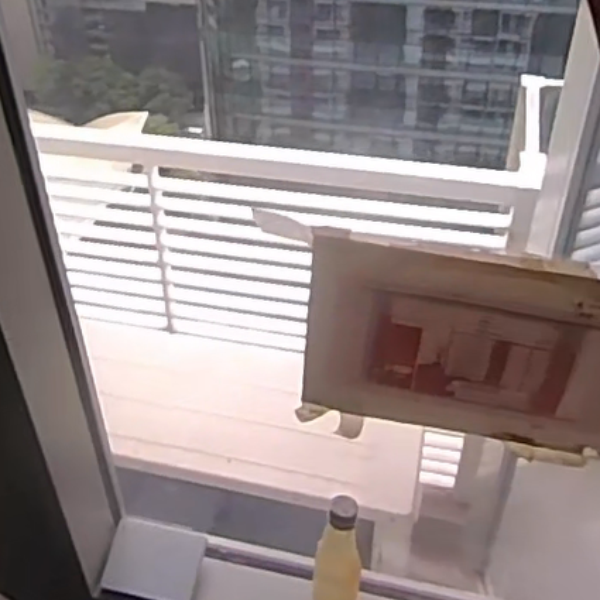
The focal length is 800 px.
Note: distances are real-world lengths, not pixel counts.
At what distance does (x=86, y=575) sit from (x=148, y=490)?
130 mm

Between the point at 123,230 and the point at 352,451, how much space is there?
89.9 cm

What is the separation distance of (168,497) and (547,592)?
128.1 cm

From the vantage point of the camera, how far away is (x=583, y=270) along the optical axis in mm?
648

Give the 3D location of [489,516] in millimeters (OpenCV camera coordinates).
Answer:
(469, 537, 2057)

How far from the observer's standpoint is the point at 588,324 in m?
0.67

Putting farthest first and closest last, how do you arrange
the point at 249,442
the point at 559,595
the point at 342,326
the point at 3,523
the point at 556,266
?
1. the point at 559,595
2. the point at 249,442
3. the point at 3,523
4. the point at 342,326
5. the point at 556,266

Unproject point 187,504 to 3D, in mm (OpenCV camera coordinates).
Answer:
(-148, 267, 1056)

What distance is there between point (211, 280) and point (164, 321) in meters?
0.18

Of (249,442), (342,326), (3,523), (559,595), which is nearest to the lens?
(342,326)

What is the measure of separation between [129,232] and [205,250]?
0.20 meters

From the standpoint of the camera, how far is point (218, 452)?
1.37 meters

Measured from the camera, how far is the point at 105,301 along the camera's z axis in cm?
210.6

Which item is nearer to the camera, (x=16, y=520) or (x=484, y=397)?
(x=484, y=397)

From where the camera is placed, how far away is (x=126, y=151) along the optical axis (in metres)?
1.88

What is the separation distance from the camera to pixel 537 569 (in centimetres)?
200.2

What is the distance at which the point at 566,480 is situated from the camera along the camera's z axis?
1.97 metres

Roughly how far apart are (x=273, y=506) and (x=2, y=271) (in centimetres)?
53.5

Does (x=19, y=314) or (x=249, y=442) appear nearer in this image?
(x=19, y=314)

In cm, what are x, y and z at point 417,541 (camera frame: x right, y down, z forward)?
(29.8, 61.6, 210.4)

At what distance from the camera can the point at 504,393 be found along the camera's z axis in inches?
29.29

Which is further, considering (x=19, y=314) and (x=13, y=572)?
(x=13, y=572)

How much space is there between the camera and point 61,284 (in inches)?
31.64
